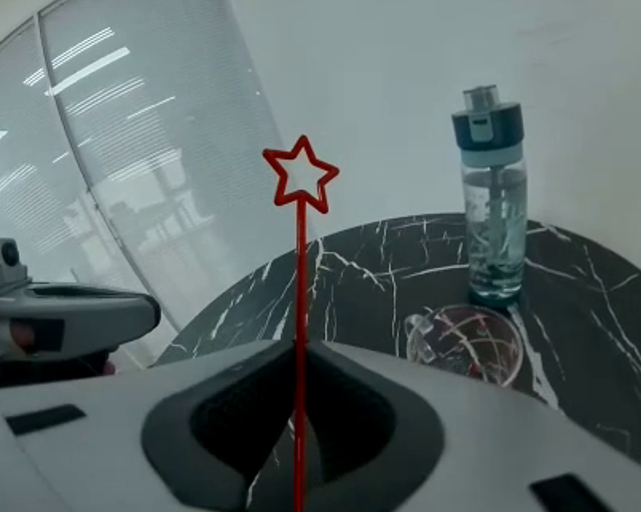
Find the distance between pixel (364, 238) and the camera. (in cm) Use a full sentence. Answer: By my estimate, pixel (364, 238) is 56.2 centimeters from the camera.
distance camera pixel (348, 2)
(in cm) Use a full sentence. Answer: Seen from the camera, pixel (348, 2) lies at a depth of 49.1 centimeters.
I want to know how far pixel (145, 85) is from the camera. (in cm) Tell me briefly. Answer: The camera is separated from pixel (145, 85) by 85.4 centimeters.
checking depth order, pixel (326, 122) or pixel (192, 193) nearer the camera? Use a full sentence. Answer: When pixel (326, 122) and pixel (192, 193) are compared by distance to the camera, the closer is pixel (326, 122).
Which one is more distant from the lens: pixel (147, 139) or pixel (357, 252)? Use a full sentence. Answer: Of pixel (147, 139) and pixel (357, 252), the one sitting further away is pixel (147, 139).
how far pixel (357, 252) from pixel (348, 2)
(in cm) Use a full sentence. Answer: The actual distance between pixel (357, 252) and pixel (348, 2) is close to 75.2 centimeters.
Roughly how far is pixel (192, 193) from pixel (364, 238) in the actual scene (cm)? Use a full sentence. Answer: Measured point to point, pixel (192, 193) and pixel (364, 238) are 102.8 centimeters apart.
